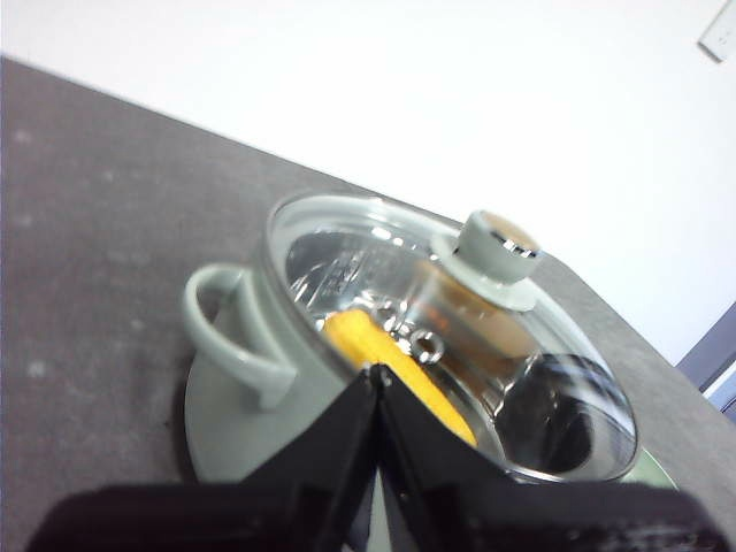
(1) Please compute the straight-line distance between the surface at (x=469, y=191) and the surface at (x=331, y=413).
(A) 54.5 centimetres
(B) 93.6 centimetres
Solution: (B)
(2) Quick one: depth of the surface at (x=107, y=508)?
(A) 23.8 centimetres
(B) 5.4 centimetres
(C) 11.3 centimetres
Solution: (B)
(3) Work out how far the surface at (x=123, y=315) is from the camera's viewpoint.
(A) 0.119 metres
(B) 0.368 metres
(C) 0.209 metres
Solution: (B)
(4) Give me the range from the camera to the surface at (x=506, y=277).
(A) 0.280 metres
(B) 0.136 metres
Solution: (A)
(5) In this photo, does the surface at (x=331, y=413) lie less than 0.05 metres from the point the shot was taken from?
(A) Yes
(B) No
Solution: (B)
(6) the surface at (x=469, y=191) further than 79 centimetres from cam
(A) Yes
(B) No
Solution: (A)
